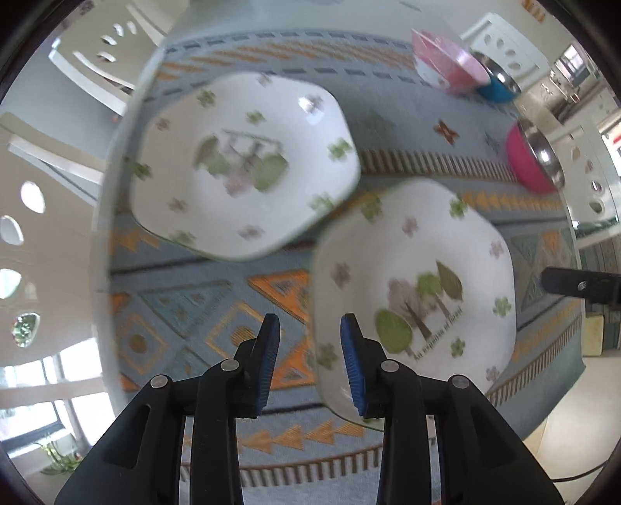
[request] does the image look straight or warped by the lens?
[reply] it looks warped, with a wide fisheye-style view and dark corners.
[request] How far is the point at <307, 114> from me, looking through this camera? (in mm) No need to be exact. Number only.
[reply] 194
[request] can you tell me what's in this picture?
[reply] a robot gripper is held over a table with a patterned cloth, two decorated white plates and some colorful bowls, with white chairs around it.
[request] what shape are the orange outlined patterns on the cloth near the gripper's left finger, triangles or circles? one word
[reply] triangles
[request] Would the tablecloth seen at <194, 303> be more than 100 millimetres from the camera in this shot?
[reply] Yes.
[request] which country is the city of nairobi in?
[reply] nairobi is in kenya.
